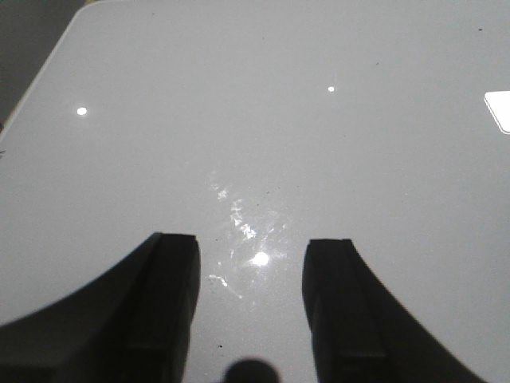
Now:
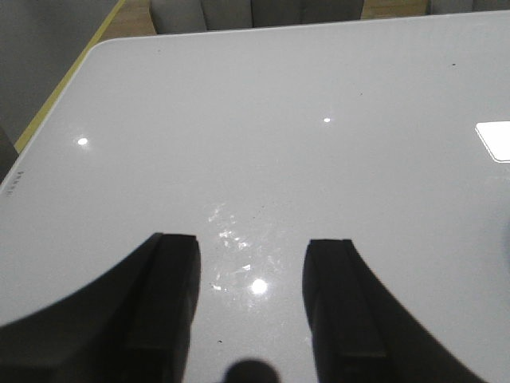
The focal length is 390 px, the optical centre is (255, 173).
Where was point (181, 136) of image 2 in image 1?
[178, 112]
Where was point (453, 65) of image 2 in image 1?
[480, 30]
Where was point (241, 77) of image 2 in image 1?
[242, 44]
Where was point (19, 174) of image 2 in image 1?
[4, 153]
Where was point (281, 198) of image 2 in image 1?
[287, 182]
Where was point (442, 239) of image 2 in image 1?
[464, 231]
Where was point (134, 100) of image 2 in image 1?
[126, 70]
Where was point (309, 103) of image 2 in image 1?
[318, 74]
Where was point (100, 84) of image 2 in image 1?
[89, 51]
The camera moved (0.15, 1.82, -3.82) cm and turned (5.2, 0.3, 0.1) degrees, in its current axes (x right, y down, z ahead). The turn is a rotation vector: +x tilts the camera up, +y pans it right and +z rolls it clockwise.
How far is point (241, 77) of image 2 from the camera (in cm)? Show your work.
Match in image 1: (242, 44)
Lens distortion: small
Without the rotation = (242, 44) rotated by (-5.2, -0.3, -0.1) degrees = (240, 82)
Parallax in y = 82 - 77 = 5 px, too small to triangulate
Estimated depth ≈ 63.8 cm
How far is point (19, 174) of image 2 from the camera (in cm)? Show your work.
Match in image 1: (4, 153)
Lens distortion: small
Without the rotation = (4, 153) rotated by (-5.2, -0.3, -0.1) degrees = (1, 189)
Parallax in x = 1 - 19 = -18 px
Pixels from centre = 1 - 255 = -254 px
Depth = (focal length * move right - pixels from centre * move ahead) / parallax = (390 * 0.15 - (-254) * (-3.82)) / (-18) = (58.5 - 970.28) / (-18) = -911.78 / (-18) = 50.7 cm
